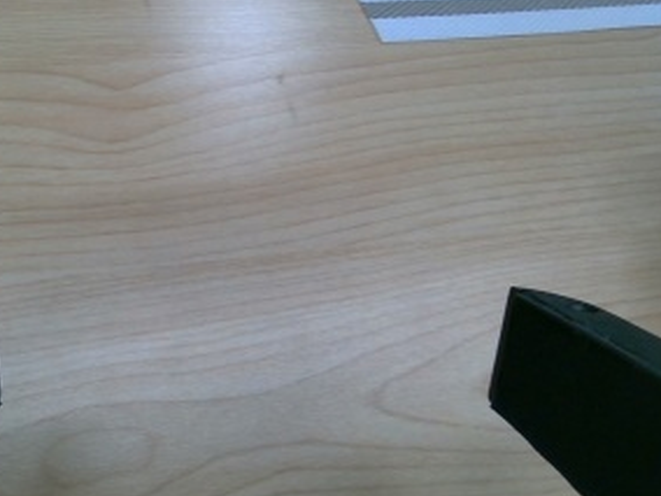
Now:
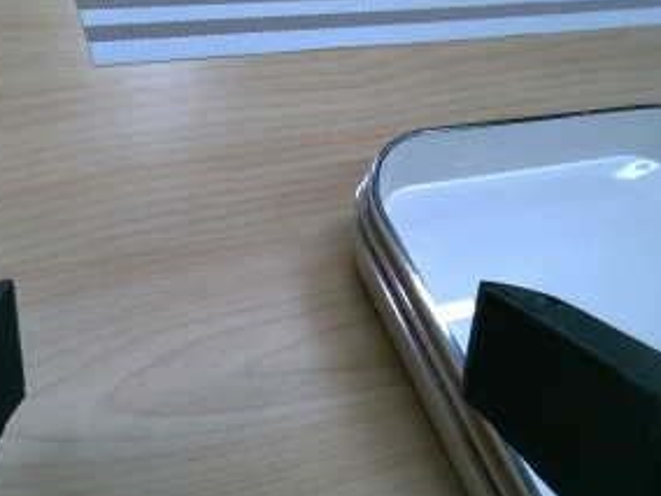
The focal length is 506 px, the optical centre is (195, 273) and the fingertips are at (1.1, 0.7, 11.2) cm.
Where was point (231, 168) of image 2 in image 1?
[550, 154]
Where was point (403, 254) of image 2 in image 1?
out of view
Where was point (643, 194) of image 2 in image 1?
out of view
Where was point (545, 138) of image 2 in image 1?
out of view
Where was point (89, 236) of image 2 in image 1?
[421, 216]
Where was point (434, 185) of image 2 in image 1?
out of view
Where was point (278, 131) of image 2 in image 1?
[589, 116]
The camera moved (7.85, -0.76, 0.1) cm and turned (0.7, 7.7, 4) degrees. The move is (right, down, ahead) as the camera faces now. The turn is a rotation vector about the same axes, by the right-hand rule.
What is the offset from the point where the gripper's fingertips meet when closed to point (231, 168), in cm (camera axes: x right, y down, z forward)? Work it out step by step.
Match in image 1: (550, 154)
Lens distortion: small
Corrected for the turn = (550, 154) rotated by (-0.7, -7.7, -4) degrees = (448, 149)
Shift in x = 448 − 231 = 217 px
Pixels from centre = 448 − 195 = 253 px
Depth = (focal length × move right − pixels from centre × move ahead) / shift = (506 × 7.85 − 253 × 0.1) / 217 = (3972.1 − 25.3) / 217 = 3946.8 / 217 = 18.2 cm
Right of the camera = (x − centre x) × depth / focal length = (231 − 195) × 18.2 / 506 = 1.3 cm
Down from the camera = (y − centre y) × depth / focal length = (168 − 273) × 18.2 / 506 = -3.8 cm
Offset = (right, down, depth) − fingertips = (1.3, -3.8, 18.2) − (1.1, 0.7, 11.2) = (0.2, -4.5, 7.0) cm
Would closing now pinch that exact spot? no
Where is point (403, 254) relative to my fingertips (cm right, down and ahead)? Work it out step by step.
Match in image 1: out of view, so can't triangulate
Depth by eye ≈ 13.2 cm
Right of the camera = (x − centre x) × depth / focal length = (403 − 195) × 13.2 / 506 = 5.4 cm
Down from the camera = (y − centre y) × depth / focal length = (254 − 273) × 13.2 / 506 = -0.5 cm
Offset = (right, down, depth) − fingertips = (5.4, -0.5, 13.2) − (1.1, 0.7, 11.2) = (4.3, -1.2, 2.0) cm
Would closing now pinch that exact spot? no
